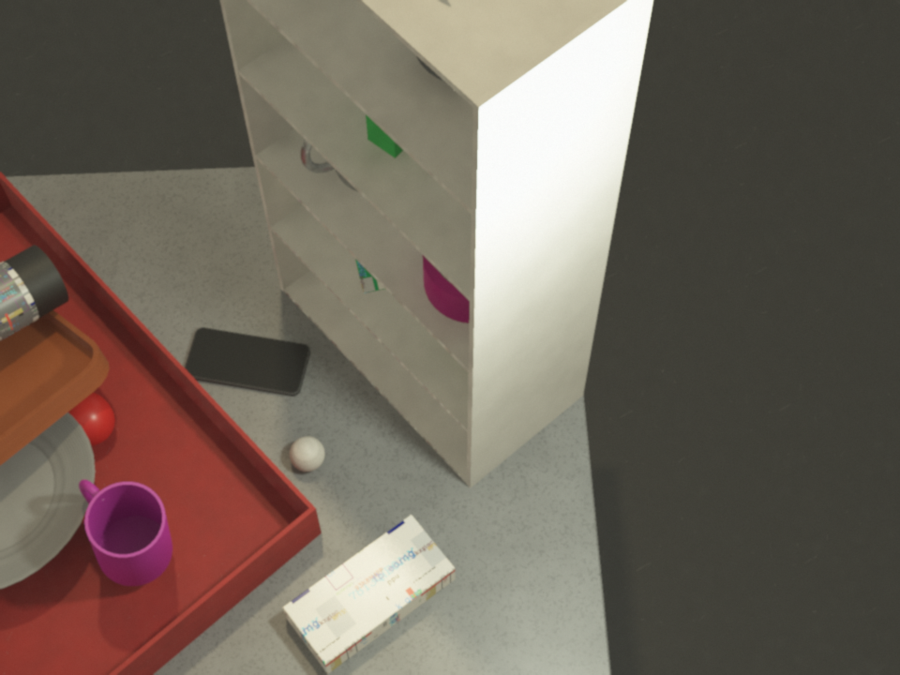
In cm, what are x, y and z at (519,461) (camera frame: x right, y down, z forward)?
(8.0, 14.2, 167.3)

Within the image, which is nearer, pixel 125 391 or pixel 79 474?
pixel 79 474

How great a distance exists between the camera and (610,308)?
2.720 meters

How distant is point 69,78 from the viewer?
9.767 ft

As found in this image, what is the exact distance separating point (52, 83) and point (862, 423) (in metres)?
1.718

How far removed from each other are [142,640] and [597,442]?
1.188 m

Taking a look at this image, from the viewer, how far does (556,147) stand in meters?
1.172

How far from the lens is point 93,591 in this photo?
1600 mm

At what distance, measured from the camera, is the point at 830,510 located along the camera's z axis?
8.303 ft

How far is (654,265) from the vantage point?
2764mm

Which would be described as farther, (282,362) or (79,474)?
(282,362)

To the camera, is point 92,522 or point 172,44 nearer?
point 92,522

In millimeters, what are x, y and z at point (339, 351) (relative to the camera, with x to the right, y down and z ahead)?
(-131, 16, 1741)

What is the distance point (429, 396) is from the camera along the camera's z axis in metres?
1.706

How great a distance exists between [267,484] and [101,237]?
40.1 centimetres

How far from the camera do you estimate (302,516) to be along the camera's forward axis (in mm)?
1563

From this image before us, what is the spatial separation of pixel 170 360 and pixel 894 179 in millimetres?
1717
